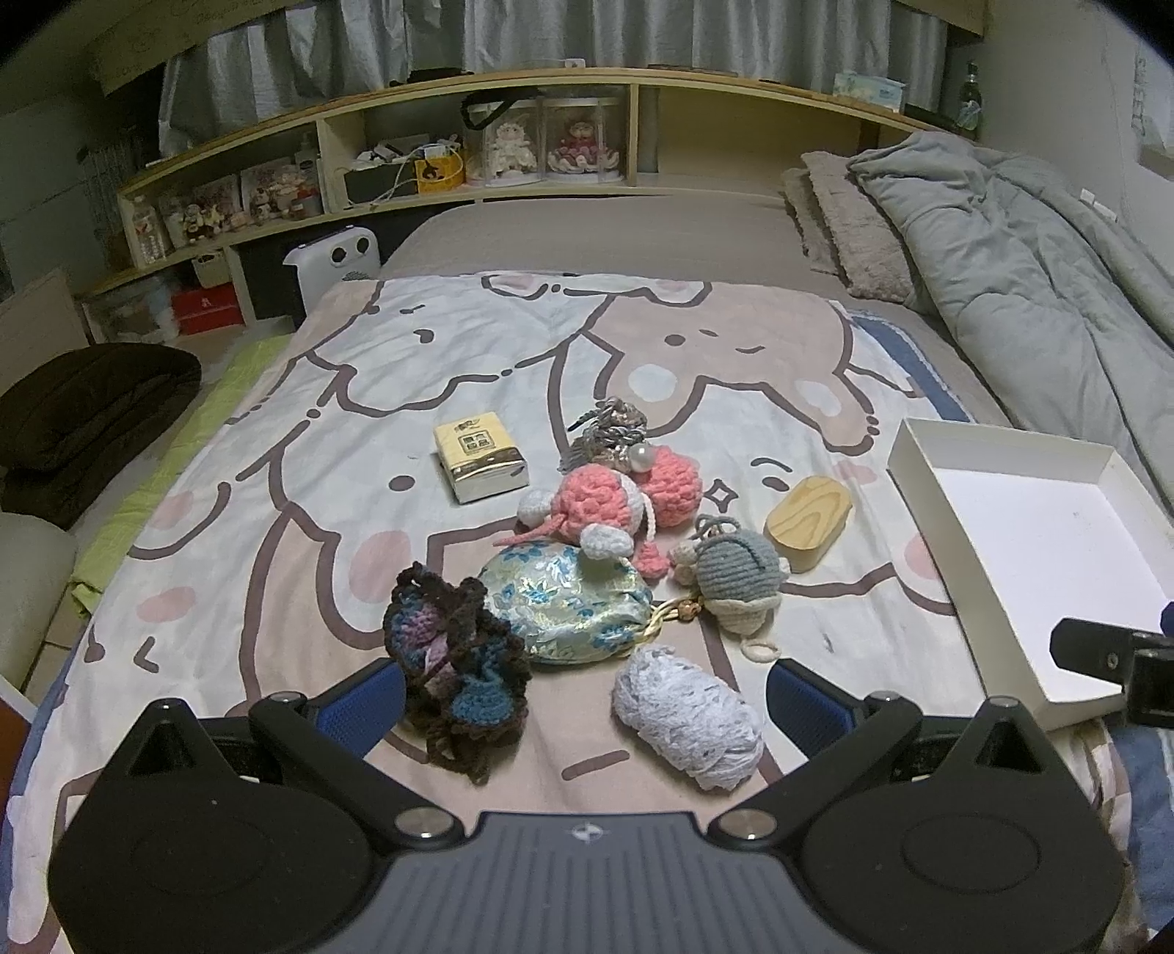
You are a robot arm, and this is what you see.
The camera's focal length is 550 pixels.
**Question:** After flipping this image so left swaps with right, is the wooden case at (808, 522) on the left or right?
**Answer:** left

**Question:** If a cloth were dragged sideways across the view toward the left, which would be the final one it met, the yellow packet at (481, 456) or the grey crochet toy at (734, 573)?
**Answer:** the yellow packet

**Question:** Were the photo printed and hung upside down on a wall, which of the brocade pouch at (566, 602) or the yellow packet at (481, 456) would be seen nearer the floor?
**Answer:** the yellow packet

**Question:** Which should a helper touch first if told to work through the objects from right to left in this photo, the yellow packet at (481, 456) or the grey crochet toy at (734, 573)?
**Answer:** the grey crochet toy

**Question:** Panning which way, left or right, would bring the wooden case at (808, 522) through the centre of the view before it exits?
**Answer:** right

